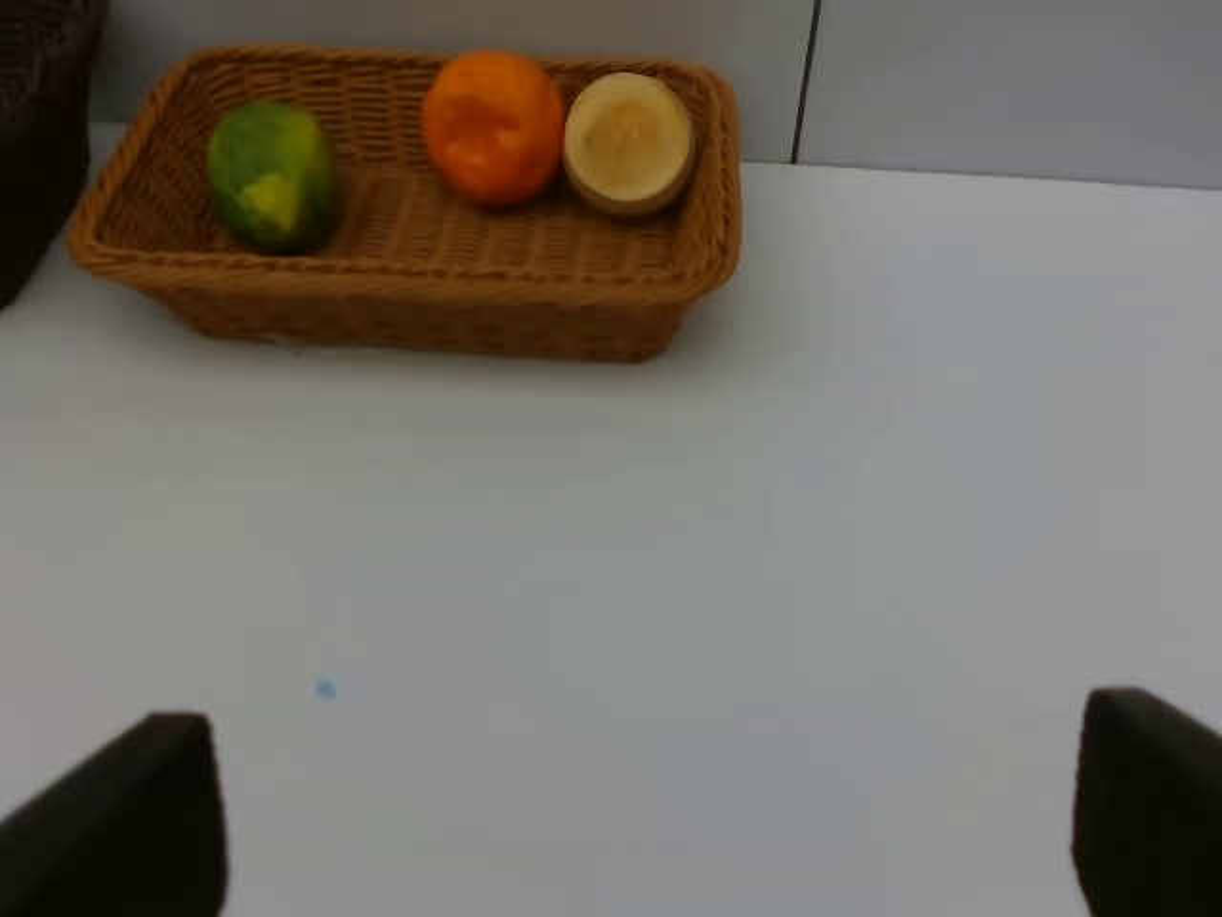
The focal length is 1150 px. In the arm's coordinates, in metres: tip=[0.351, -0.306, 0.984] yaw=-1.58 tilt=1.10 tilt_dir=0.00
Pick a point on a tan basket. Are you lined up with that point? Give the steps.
Tan basket: pixel (548, 277)
Spot straight below the gripper: below the image
Gap right in the image ~ -0.033 m
Gap up in the image ~ 0.323 m
Image right, in the arm's axes = (cos(yaw), sin(yaw)) = (cos(-1.58), sin(-1.58)) = (-0.009, -1.000)
Image up, in the arm's axes = (-sin(yaw), cos(yaw)) = (1.000, -0.009)
Move = gap right * image right + gap up * image up = -0.033 * (-0.009, -1.000) + 0.323 * (1.000, -0.009) = (0.323, 0.030) m
New position = tip + move = (0.351, -0.306) + (0.323, 0.030) = (0.674, -0.276) m
Distance to move = sqrt(0.323**2 + 0.030**2) = 0.324 m
Lined up (within 0.02 m)? 0.324 >= 0.02, so no
